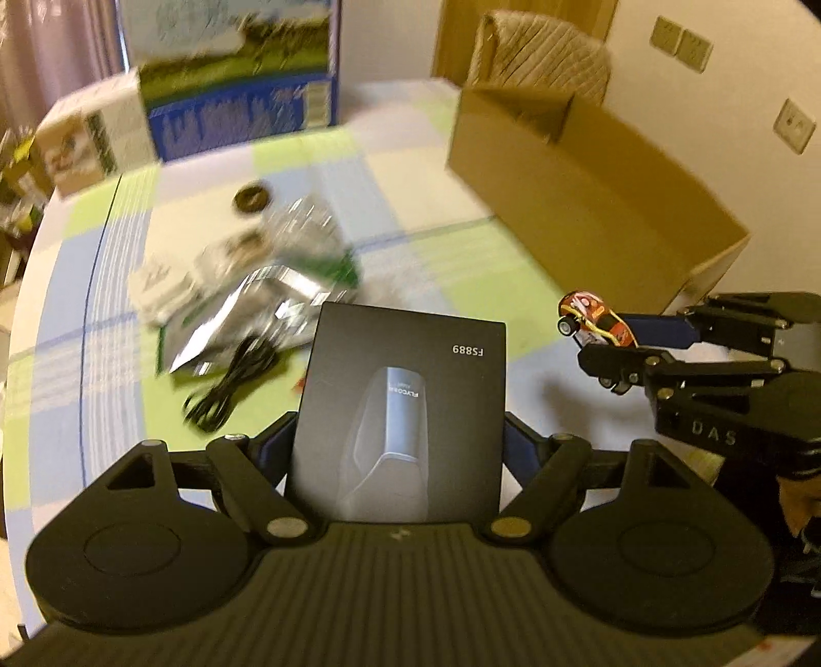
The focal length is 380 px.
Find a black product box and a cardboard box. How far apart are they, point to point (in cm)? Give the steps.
Black product box: pixel (400, 427), depth ≈ 13.2 cm
Cardboard box: pixel (614, 221), depth ≈ 27.8 cm
Difference in the image plane ≈ 21.8 cm
Depth difference = 27.8 − 13.2 = 14.6 cm
Straight-line distance = √(difference in the image plane² + depth difference²) = √(21.8² + 14.6²) = 26.2 cm
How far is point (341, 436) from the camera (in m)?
0.13
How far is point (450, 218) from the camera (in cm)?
43.1
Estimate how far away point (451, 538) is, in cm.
5.8
